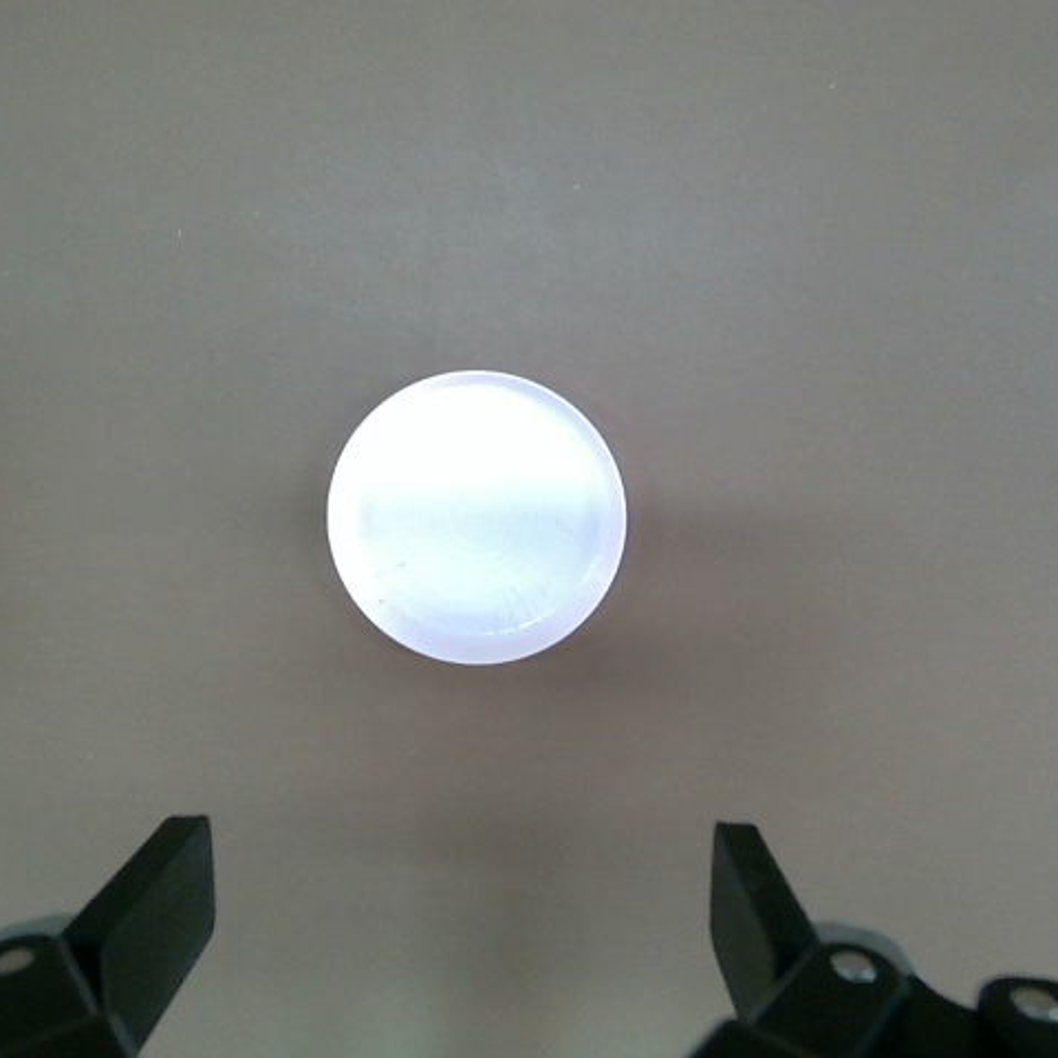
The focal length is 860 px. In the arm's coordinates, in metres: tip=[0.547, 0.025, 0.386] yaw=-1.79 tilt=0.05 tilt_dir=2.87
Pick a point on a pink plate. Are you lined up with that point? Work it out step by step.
Pink plate: pixel (477, 545)
Going straight down, the gripper lands at: (504, 524)
Gap right in the picture ≈ -0.018 m
Gap up in the picture ≈ -0.013 m
Picture right, in the arm's axes = (cos(yaw), sin(yaw)) = (cos(-1.79), sin(-1.79)) = (-0.217, -0.976)
Picture up, in the arm's axes = (-sin(yaw), cos(yaw)) = (0.976, -0.217)
Move = gap right × picture right + gap up × picture up = -0.018 × (-0.217, -0.976) + (-0.013) × (0.976, -0.217) = (-0.009, 0.020) m
Target = tip + move = (0.547, 0.025) + (-0.009, 0.020) = (0.538, 0.045) m
Distance to move = √((-0.009)² + 0.020²) = 0.022 m
Lined up (within 0.02 m)? 0.022 ≥ 0.02, so no
